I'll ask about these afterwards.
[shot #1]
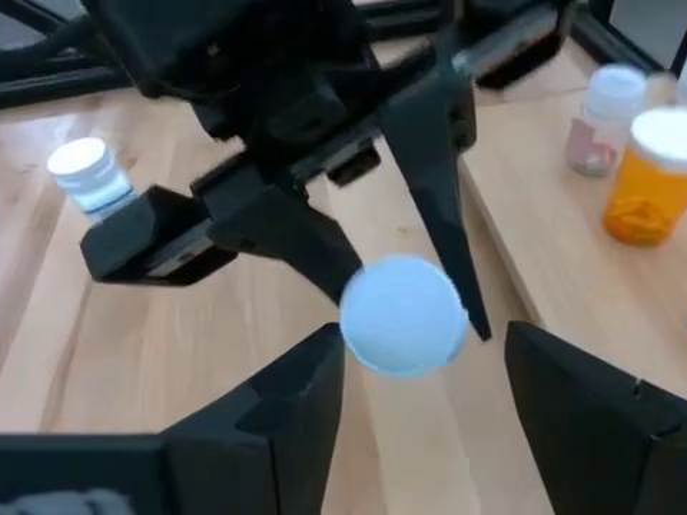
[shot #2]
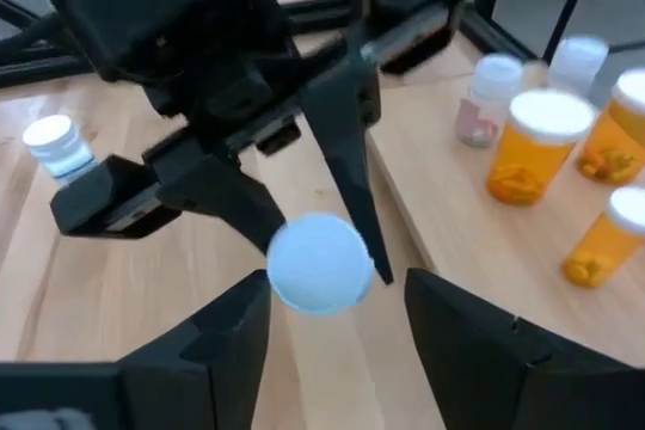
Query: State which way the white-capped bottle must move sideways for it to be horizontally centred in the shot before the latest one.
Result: Left
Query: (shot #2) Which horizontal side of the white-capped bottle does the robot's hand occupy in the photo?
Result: Left
